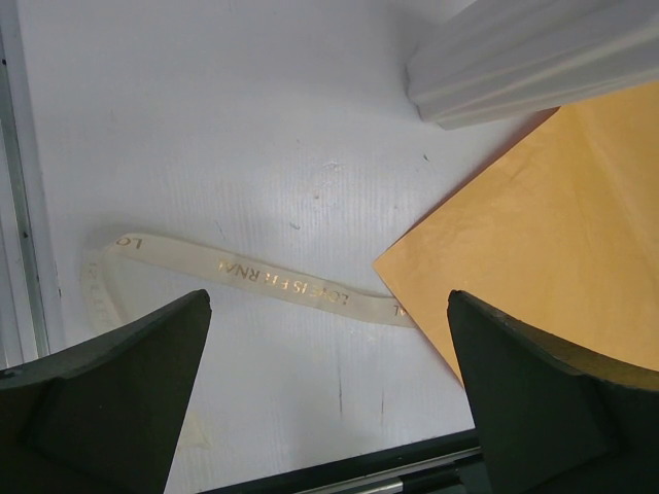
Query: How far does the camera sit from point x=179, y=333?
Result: 12.0 cm.
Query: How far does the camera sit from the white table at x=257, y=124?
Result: 29.9 cm.
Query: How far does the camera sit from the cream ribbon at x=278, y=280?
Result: 32.0 cm.
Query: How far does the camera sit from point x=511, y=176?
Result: 36.0 cm.
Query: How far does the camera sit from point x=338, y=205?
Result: 32.6 cm.
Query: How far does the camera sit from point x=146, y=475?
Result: 10.0 cm.
